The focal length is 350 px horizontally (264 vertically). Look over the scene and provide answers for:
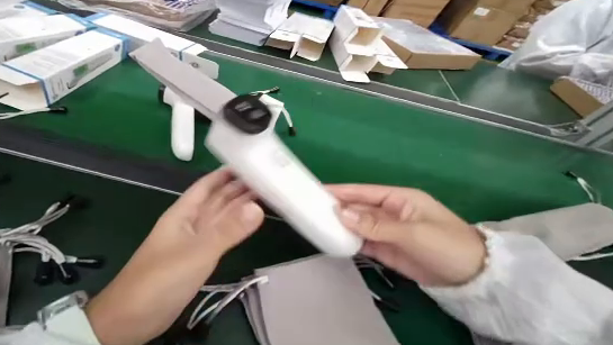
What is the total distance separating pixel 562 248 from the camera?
41.0 cm

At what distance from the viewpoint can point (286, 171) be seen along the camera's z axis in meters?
0.225

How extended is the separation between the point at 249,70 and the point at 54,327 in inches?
18.14

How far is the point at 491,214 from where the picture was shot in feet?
1.579

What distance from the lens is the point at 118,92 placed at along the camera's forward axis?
1.378 feet

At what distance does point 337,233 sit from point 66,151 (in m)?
0.265

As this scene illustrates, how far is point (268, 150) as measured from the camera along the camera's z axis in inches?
8.55

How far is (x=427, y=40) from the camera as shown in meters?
0.768

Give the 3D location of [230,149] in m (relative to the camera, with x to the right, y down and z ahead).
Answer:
(-0.047, -0.019, 0.210)

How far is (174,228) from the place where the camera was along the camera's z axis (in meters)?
0.219

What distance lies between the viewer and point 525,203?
20.36 inches

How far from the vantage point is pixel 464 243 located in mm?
228

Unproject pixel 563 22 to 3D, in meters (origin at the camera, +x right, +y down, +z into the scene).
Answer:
(0.652, -0.508, 0.867)

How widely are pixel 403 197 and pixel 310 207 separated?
64 millimetres

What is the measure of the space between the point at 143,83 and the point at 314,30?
0.351 meters

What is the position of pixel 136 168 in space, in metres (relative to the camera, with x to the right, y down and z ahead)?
(-0.162, -0.005, 0.325)
